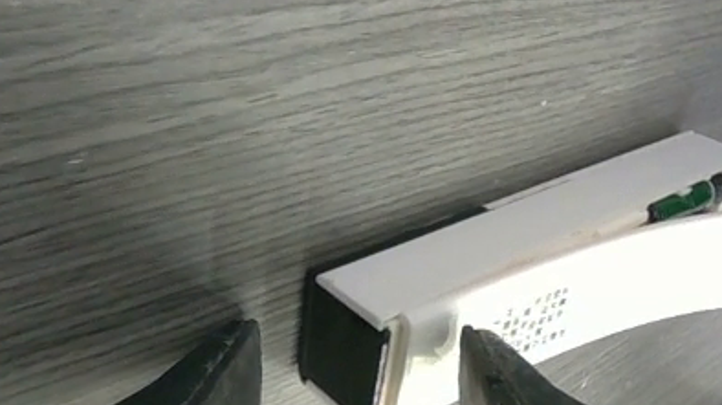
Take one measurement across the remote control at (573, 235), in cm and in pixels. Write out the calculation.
Actual span ~ 4.0 cm
Opposite edges: (554, 180), (609, 335)
Apparent span = sqrt((609 - 554)**2 + (335 - 180)**2) = 164 px
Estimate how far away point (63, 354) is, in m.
0.124
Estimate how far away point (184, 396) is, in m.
0.103
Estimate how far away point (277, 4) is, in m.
0.120
